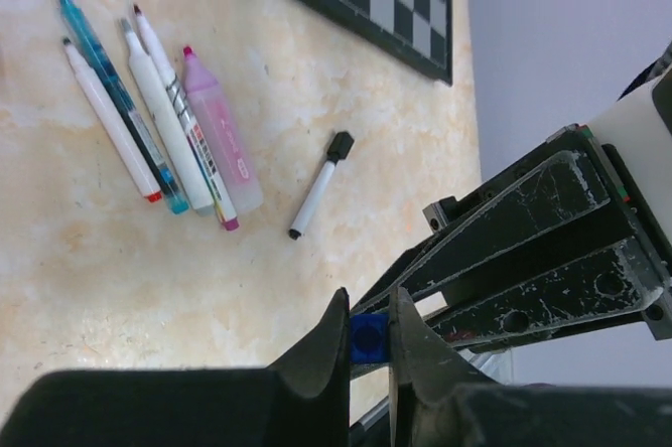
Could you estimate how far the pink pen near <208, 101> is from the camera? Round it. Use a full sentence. The distance between the lens and the pink pen near <208, 101> is 10 inches.
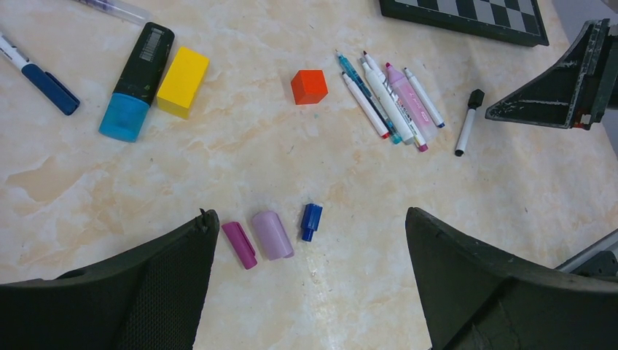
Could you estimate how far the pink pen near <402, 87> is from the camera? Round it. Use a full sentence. The distance between the lens and the pink pen near <402, 87> is 14 inches.
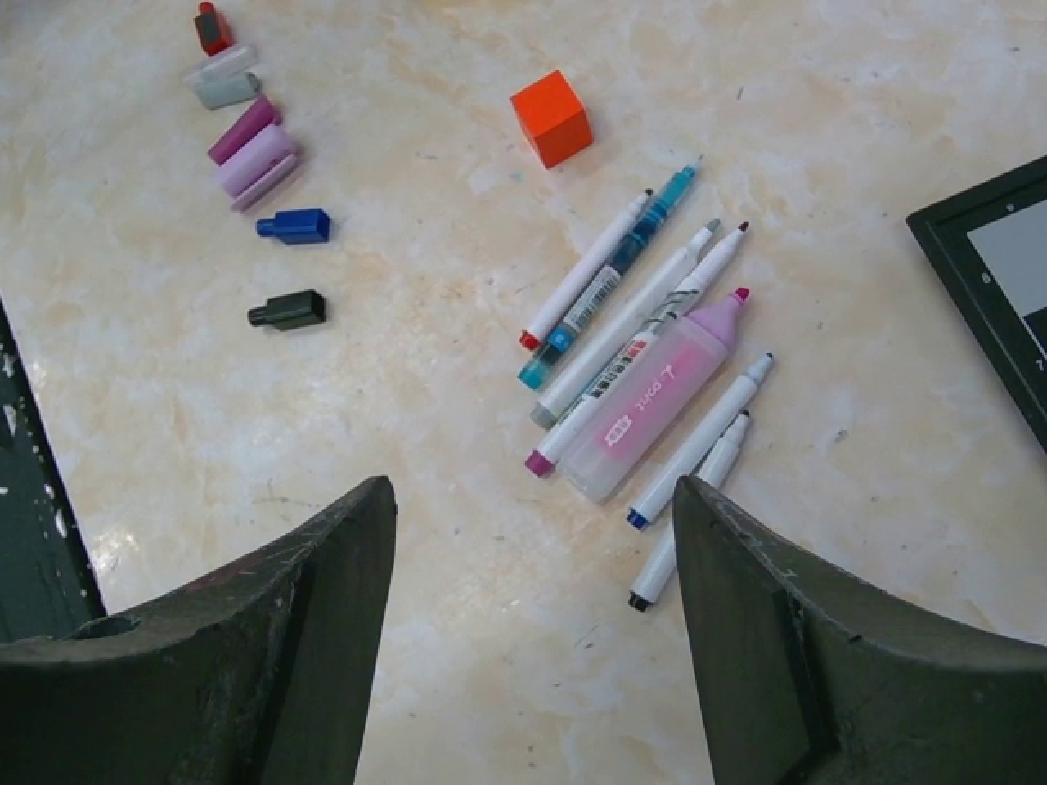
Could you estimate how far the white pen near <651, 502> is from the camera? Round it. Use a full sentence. The distance between the lens and the white pen near <651, 502> is 10 inches.
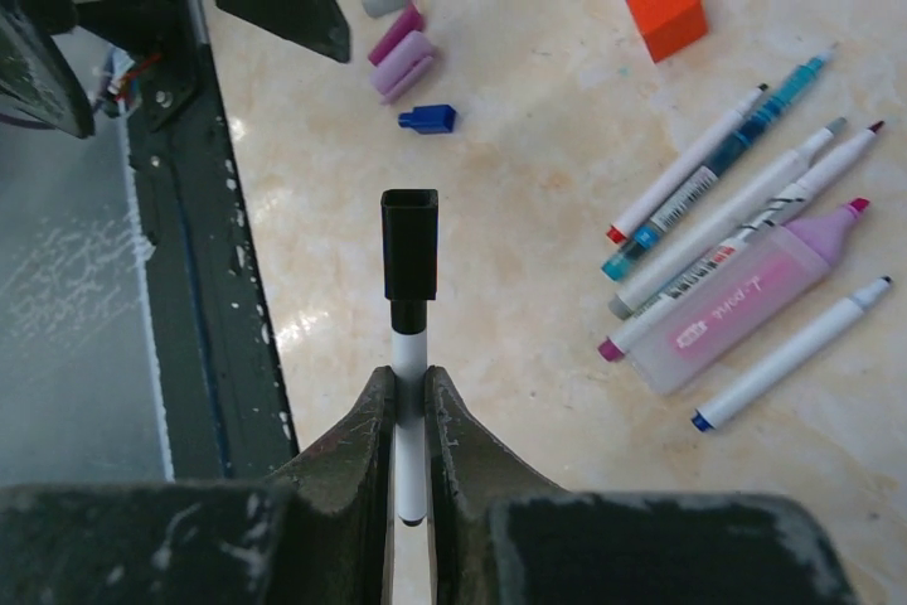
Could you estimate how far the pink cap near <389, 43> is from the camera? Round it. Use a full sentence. The distance between the lens and the pink cap near <389, 43> is 13 inches.
